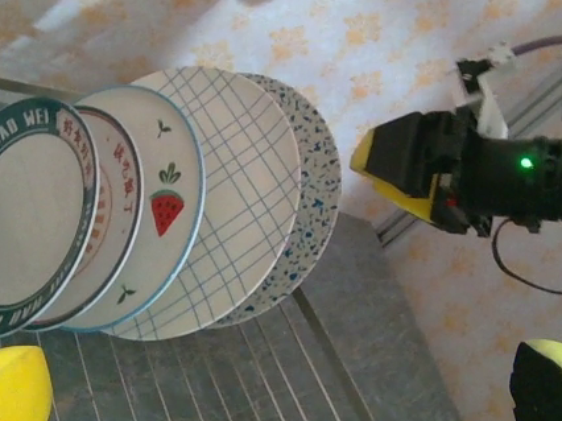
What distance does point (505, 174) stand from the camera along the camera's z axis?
34.6 centimetres

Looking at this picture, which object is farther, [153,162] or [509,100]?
[509,100]

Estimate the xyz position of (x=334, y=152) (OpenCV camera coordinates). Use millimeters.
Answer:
(48, -53, 466)

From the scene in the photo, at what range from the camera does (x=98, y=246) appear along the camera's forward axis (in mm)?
387

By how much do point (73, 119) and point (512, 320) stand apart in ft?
2.269

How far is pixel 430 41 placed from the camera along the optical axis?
67.9 centimetres

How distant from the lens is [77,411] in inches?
16.72

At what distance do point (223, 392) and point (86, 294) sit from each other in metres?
0.213

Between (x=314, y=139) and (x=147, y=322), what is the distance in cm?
21.5

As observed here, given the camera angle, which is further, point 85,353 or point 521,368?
point 85,353

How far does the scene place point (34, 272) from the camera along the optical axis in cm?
36.3

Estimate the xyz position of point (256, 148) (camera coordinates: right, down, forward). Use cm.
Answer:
(-2.1, -5.4, 44.9)

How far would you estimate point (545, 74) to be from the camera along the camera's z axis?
0.780m

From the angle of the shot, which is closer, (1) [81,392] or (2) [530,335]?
(1) [81,392]

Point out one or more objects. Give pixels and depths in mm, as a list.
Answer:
- dark-rimmed plate (12, 218): 391 mm
- strawberry plate (161, 206): 409 mm
- plaid plate (244, 178): 444 mm

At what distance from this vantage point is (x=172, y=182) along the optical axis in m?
0.411

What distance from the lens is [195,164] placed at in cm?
39.8

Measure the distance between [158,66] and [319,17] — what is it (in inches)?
7.88
